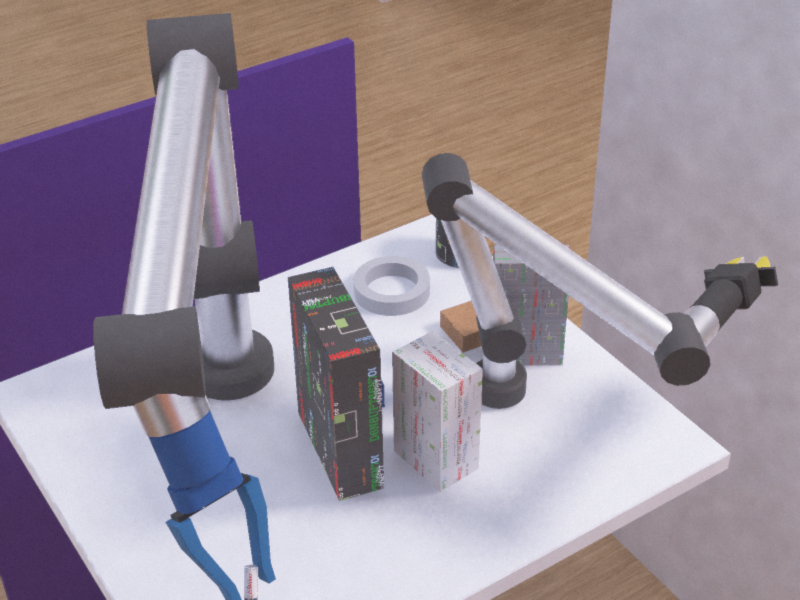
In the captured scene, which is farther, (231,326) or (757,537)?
(757,537)

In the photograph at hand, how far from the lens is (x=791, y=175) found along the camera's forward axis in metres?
1.849

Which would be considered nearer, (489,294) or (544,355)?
(489,294)

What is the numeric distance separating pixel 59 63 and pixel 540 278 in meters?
2.892

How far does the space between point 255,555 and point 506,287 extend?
51.0 centimetres

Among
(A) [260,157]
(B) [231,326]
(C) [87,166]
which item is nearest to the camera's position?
(B) [231,326]

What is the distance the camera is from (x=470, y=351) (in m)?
1.793

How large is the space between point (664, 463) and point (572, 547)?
173mm

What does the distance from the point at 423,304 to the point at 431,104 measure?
2.165 metres

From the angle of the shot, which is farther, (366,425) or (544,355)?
(544,355)

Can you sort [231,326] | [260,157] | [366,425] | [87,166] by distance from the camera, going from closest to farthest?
[366,425]
[231,326]
[87,166]
[260,157]

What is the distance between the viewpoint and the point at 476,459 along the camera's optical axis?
63.24 inches

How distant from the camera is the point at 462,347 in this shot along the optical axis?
1785mm

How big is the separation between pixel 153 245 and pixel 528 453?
565 millimetres

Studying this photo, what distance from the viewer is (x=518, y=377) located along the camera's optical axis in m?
1.698

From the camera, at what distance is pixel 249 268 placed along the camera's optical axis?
1613mm

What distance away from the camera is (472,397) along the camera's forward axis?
5.035 feet

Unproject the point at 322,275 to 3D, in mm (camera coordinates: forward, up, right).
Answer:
(1564, 29, -92)

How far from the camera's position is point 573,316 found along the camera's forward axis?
3.160 metres

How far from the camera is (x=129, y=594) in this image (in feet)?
4.835

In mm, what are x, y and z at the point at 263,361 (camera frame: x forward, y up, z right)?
(1729, -80, -178)

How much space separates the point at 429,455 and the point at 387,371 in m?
0.216

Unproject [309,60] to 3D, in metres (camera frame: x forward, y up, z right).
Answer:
(2.087, 0.378, -0.143)
